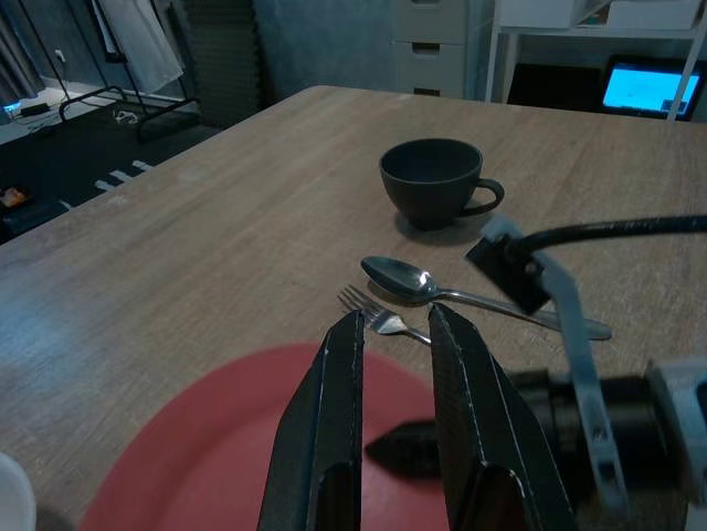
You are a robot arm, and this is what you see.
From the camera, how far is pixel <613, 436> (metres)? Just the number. 0.174
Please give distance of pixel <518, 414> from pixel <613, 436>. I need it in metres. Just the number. 0.131
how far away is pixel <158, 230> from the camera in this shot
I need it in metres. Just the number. 0.514
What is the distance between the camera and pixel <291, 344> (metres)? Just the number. 0.317
